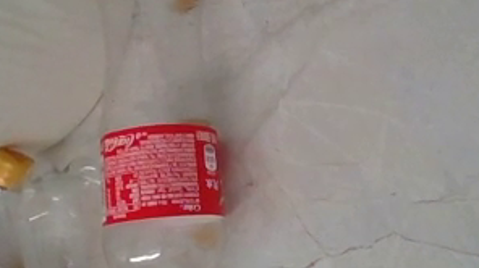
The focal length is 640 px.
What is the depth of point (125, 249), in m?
0.30
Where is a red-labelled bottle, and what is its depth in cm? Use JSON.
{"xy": [159, 142], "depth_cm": 31.0}
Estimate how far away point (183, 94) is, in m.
0.38
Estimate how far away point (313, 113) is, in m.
0.32
